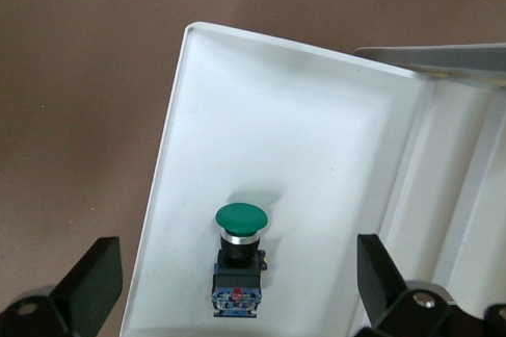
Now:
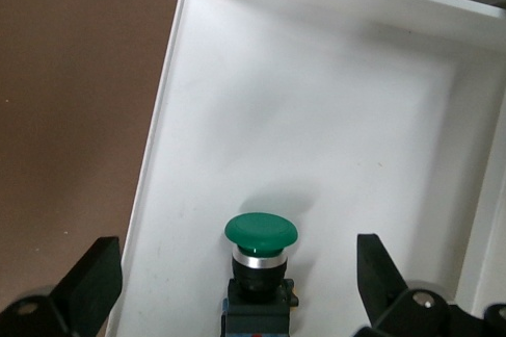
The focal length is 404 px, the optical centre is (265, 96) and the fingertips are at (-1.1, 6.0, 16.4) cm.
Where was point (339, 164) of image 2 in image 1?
[301, 168]
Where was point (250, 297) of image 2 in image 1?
[233, 263]
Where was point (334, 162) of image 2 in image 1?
[297, 167]
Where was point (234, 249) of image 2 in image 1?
[222, 230]
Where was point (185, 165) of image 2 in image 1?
[187, 169]
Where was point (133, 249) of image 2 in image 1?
[148, 228]
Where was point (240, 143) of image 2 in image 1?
[228, 152]
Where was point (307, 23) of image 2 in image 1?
[278, 63]
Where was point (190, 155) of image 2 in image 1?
[191, 161]
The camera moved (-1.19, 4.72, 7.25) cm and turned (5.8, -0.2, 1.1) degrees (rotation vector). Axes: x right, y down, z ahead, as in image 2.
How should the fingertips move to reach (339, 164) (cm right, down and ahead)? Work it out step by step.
Match in image 1: (301, 168)
Lens distortion: small
Corrected for the turn = (301, 168) rotated by (-5.8, 0.2, -1.1) degrees = (305, 210)
Parallax in y = 210 - 164 = 46 px
Pixels from centre = 210 - 96 = 114 px
Depth = (focal length * move down - pixels from centre * move ahead) / parallax = (404 * 4.72 - 114 * 7.25) / 46 = (1906.88 - 826.5) / 46 = 1080.38 / 46 = 23.5 cm
Right of the camera = (x - centre x) * depth / focal length = (339 - 265) * 23.5 / 404 = 4.3 cm
Down from the camera = (y - centre y) * depth / focal length = (164 - 96) * 23.5 / 404 = 4.0 cm
Offset = (right, down, depth) - fingertips = (4.3, 4.0, 23.5) - (-1.1, 6.0, 16.4) = (5.4, -2.0, 7.1) cm
Between the fingers? no
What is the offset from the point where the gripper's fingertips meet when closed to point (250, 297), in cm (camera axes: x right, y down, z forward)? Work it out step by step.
Match in image 1: (233, 263)
Lens distortion: small
Corrected for the turn = (233, 263) rotated by (-5.8, 0.2, -1.1) degrees = (237, 314)
Parallax in y = 314 - 297 = 17 px
Pixels from centre = 314 - 96 = 218 px
Depth = (focal length * move down - pixels from centre * move ahead) / parallax = (404 * 4.72 - 218 * 7.25) / 17 = (1906.88 - 1580.5) / 17 = 326.38 / 17 = 19.2 cm
Right of the camera = (x - centre x) * depth / focal length = (250 - 265) * 19.2 / 404 = -0.7 cm
Down from the camera = (y - centre y) * depth / focal length = (297 - 96) * 19.2 / 404 = 9.6 cm
Offset = (right, down, depth) - fingertips = (-0.7, 9.6, 19.2) - (-1.1, 6.0, 16.4) = (0.4, 3.6, 2.8) cm
Between the fingers? no
